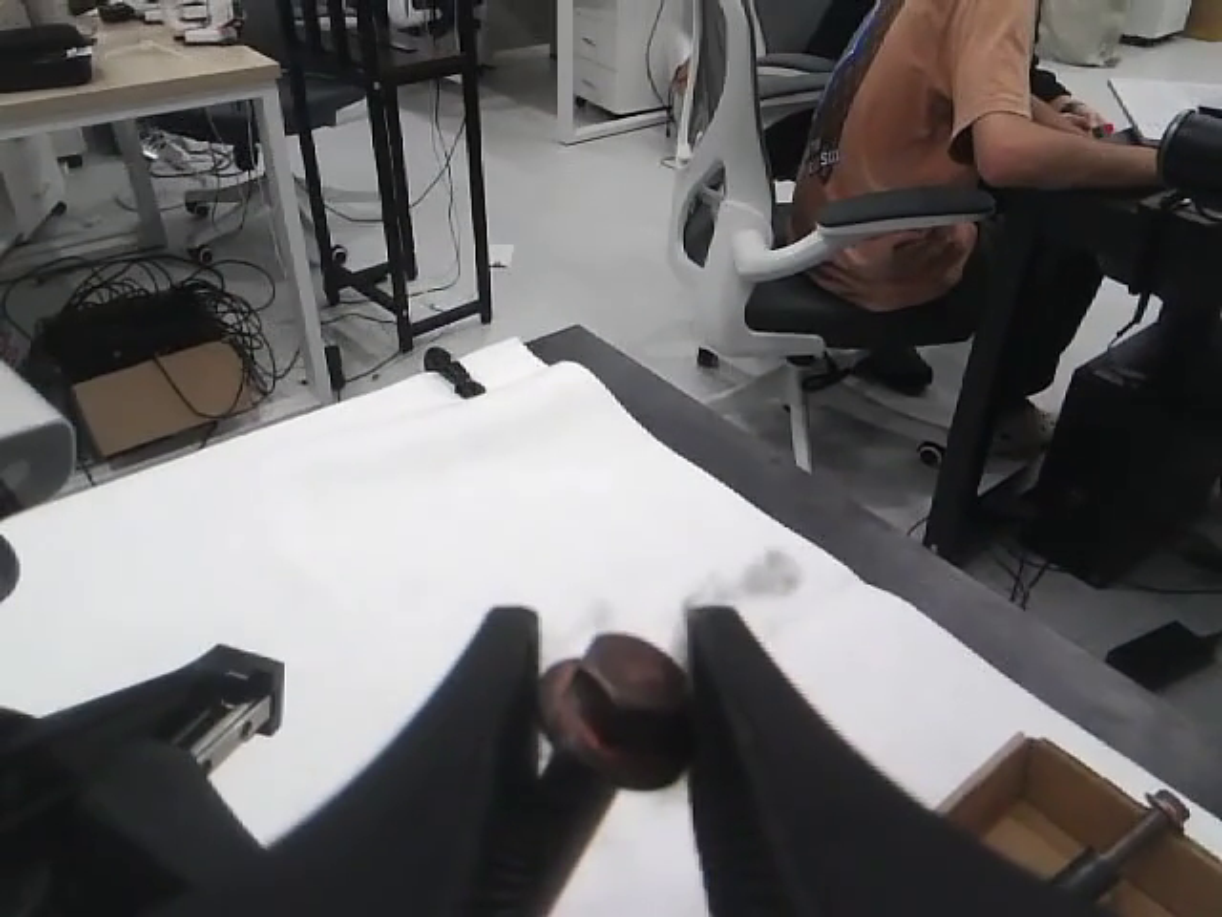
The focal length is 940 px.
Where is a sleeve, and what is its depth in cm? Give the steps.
Pixel: (990, 37)
Opposite edges: (950, 69), (1030, 75)
Span in the image = √((1030 − 950)² + (75 − 69)²) = 80 px
Actual span ≈ 10.7 cm
Distance from the camera = focal length × actual span / span in the image = 940 × 10.7 / 80 = 125.7 cm
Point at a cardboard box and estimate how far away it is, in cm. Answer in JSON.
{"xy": [1033, 803], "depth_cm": 49.0}
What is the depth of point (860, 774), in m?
0.08
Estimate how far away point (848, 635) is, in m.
0.59
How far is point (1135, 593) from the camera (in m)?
1.63
